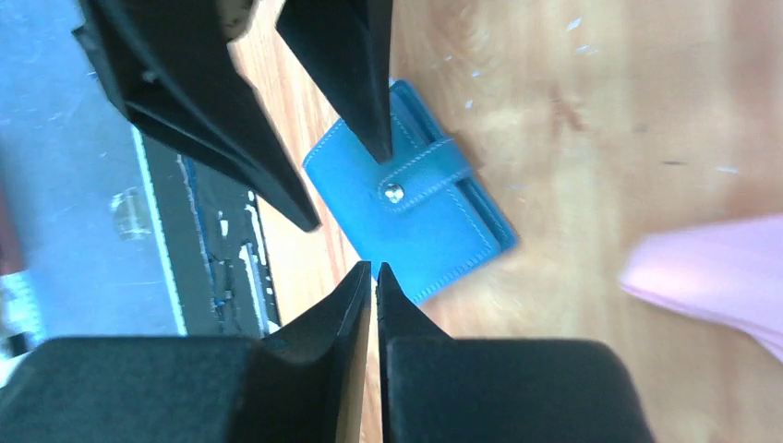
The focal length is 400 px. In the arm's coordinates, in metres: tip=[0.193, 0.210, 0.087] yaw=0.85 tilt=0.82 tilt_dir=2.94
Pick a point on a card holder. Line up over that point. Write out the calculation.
Card holder: at (422, 221)
Where the gripper would land: (428, 241)
Offset right in the picture ≈ -0.003 m
Offset up in the picture ≈ 0.009 m
Picture right, in the arm's axes = (cos(yaw), sin(yaw)) = (cos(0.85), sin(0.85)) = (0.660, 0.751)
Picture up, in the arm's axes = (-sin(yaw), cos(yaw)) = (-0.751, 0.660)
Move = offset right × picture right + offset up × picture up = -0.003 × (0.660, 0.751) + 0.009 × (-0.751, 0.660) = (-0.009, 0.004) m
Target = tip + move = (0.193, 0.210) + (-0.009, 0.004) = (0.184, 0.214) m
Length of the move = √((-0.009)² + 0.004²) = 0.010 m
Lined up already (within 0.02 m)? 0.010 < 0.02, so yes
